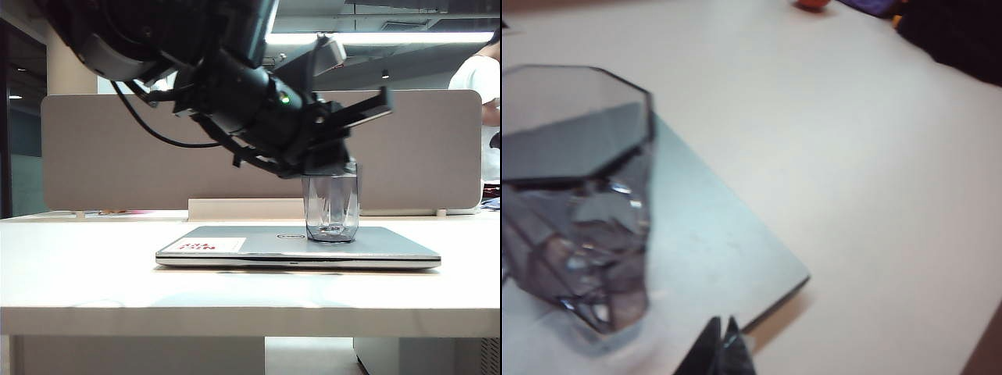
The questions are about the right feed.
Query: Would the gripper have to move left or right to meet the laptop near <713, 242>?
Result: Easy: left.
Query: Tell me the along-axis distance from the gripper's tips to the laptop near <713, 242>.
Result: Still 5.0 in.
